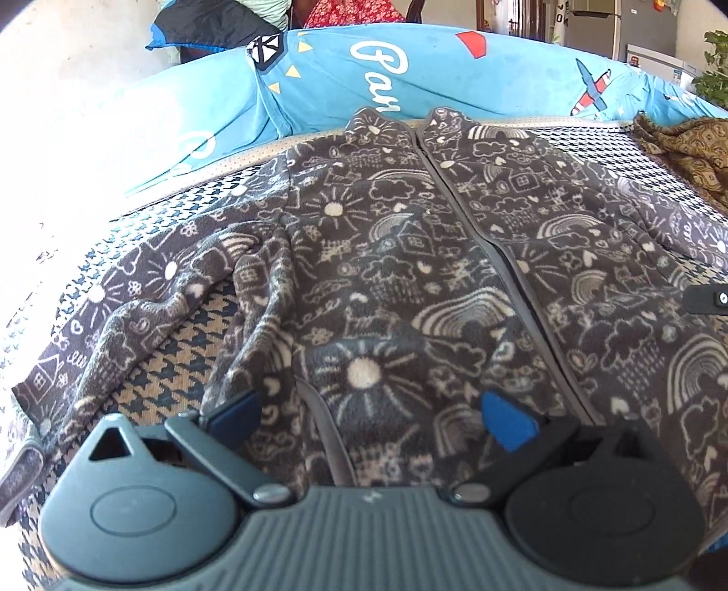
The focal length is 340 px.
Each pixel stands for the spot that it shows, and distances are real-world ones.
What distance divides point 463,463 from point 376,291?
4.81 inches

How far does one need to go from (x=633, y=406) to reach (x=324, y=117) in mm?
469

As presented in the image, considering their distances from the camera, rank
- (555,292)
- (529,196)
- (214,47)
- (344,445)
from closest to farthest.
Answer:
(344,445) → (555,292) → (529,196) → (214,47)

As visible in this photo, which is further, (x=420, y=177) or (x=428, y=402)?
(x=420, y=177)

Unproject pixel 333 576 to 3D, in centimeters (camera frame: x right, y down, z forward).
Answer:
(-0.6, 4.0, 4.0)

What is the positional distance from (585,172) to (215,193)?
0.441 meters

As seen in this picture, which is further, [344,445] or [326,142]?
[326,142]

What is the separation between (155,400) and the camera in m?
0.183

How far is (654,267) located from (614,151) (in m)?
0.362

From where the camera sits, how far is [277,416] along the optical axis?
0.535ft

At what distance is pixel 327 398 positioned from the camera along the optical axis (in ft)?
0.526

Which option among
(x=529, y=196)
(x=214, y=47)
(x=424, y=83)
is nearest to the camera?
(x=529, y=196)

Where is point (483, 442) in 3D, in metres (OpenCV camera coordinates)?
(0.051, 0.059, 0.143)

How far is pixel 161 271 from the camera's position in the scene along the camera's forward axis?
0.253m

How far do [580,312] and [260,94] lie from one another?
438 millimetres

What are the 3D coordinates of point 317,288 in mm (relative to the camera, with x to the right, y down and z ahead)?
(-37, -17, 230)

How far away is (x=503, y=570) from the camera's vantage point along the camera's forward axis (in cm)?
3.9

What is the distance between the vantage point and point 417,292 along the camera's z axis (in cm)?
22.0

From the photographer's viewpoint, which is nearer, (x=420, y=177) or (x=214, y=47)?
(x=420, y=177)

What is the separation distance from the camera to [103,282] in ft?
0.749

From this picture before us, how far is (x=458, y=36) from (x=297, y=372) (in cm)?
55.5

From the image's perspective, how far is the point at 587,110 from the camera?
50.1 cm

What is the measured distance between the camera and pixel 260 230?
254mm
